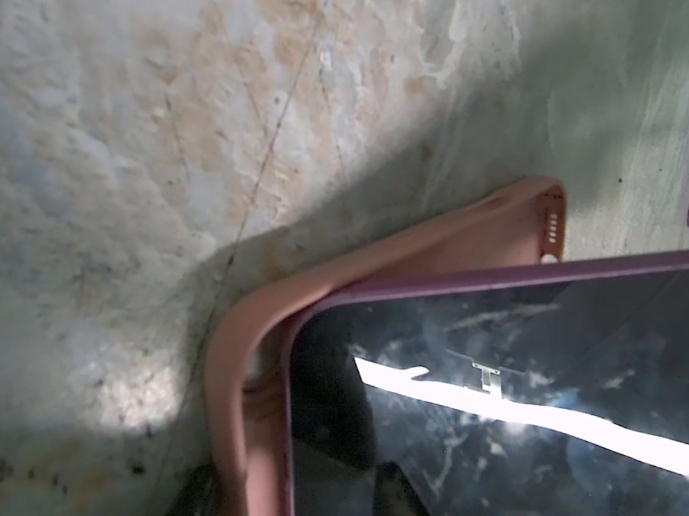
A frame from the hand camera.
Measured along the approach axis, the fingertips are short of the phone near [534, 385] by 1.3 centimeters.
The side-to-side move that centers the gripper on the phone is 5.3 centimeters to the right.
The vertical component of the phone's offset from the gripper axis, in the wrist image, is 1.2 centimeters up.
